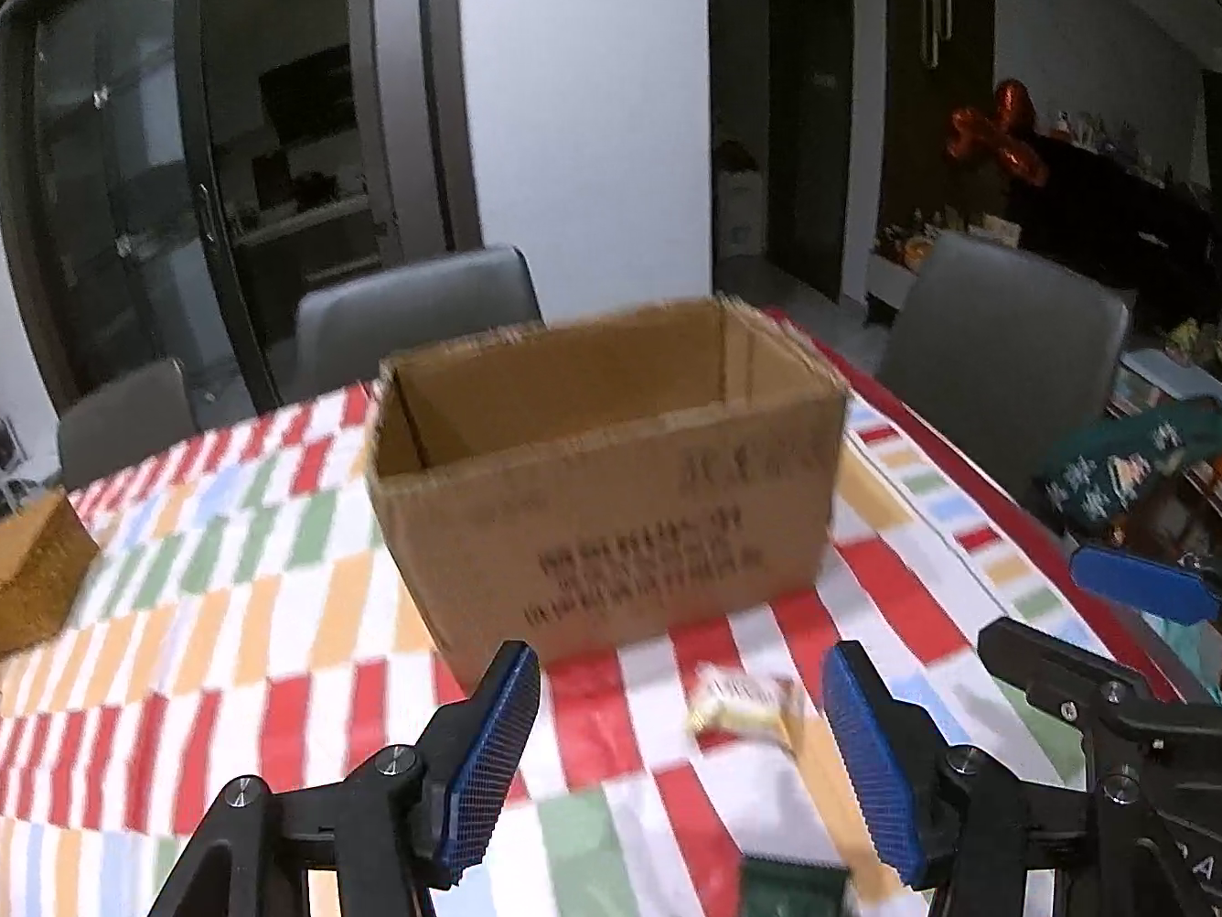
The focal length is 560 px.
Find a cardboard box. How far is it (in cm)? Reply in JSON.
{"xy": [623, 477], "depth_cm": 24.4}
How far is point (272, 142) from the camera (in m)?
2.233
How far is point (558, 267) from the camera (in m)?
1.331
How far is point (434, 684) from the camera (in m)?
0.309
